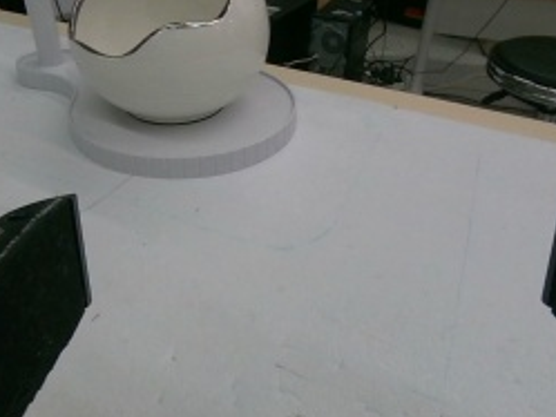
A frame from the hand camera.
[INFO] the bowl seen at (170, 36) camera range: 265 mm
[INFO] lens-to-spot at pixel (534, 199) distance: 304 mm
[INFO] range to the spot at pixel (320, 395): 192 mm
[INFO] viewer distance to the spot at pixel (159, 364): 198 mm
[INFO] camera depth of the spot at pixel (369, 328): 218 mm
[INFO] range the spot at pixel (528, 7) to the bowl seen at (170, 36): 1691 mm
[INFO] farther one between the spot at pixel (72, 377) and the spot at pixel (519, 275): the spot at pixel (519, 275)
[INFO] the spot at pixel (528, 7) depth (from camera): 1592 mm
